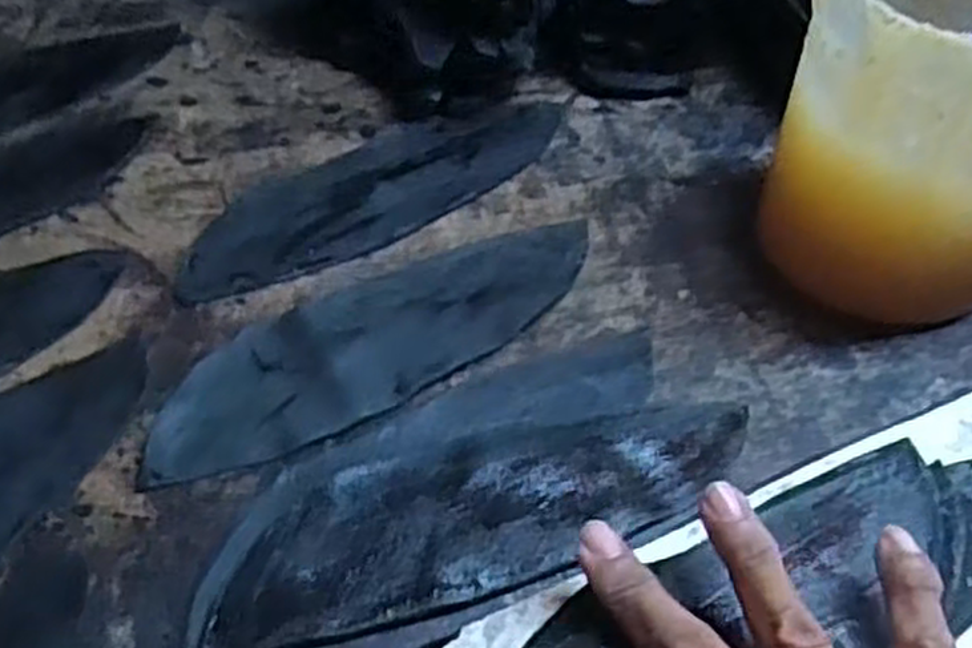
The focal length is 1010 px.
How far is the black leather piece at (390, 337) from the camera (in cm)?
42.5
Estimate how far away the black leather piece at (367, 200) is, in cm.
48.7
